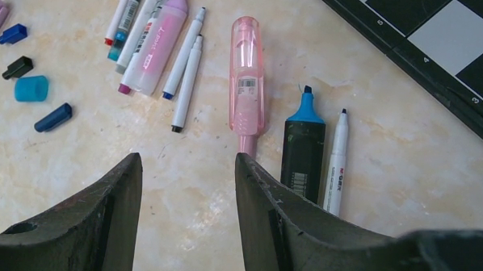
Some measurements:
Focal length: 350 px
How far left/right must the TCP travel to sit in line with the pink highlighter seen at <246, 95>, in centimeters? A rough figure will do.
From here, 4 centimeters right.
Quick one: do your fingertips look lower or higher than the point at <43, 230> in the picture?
The fingertips are higher in the picture.
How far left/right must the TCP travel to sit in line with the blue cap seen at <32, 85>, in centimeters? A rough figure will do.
From here, 16 centimeters left.
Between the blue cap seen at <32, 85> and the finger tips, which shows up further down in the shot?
In the shot, the finger tips appear further down.
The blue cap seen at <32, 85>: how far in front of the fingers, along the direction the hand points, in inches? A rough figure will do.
Still 6 inches.
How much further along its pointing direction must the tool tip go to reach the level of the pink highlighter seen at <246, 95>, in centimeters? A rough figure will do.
Still 10 centimeters.
